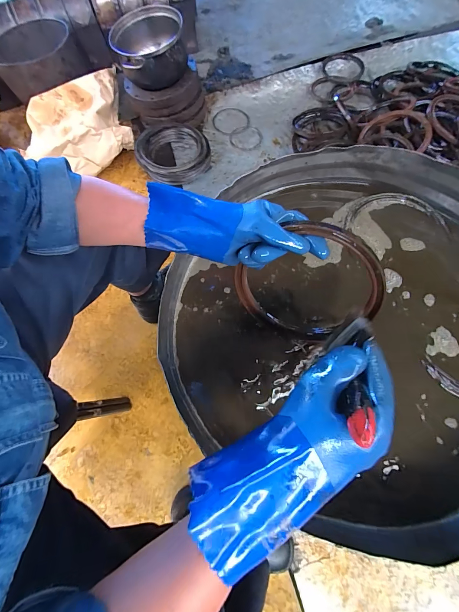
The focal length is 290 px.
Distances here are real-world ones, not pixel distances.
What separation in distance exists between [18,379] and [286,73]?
1197 mm

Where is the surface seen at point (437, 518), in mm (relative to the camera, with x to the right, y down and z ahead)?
(261, 264, 407)

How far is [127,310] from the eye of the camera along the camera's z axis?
81.2cm

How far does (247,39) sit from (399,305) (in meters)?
1.24

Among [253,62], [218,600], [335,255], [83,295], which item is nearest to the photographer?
[218,600]

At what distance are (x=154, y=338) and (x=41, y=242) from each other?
49.5 centimetres

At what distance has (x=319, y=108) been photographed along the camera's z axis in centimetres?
91.5

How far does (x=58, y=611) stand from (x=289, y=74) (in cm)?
132.3

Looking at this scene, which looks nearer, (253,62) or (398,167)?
(398,167)

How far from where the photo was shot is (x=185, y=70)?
2.595ft

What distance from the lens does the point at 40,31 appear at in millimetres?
866

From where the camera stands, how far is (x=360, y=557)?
2.148ft

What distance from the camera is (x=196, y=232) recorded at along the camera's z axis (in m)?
0.33

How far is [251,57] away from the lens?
1.05 m

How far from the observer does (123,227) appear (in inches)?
13.10

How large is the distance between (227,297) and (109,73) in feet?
3.02

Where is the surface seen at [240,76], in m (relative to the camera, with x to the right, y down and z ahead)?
(0.040, -0.858, 0.980)

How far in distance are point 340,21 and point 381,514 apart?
1703 mm

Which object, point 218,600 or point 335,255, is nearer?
point 218,600

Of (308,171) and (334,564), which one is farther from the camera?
(334,564)

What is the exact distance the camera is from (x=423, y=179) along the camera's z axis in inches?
19.18

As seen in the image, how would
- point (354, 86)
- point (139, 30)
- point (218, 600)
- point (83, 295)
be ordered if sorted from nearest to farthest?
point (218, 600) < point (83, 295) < point (139, 30) < point (354, 86)

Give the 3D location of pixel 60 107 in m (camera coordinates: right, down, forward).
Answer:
(-0.534, -0.628, 0.812)
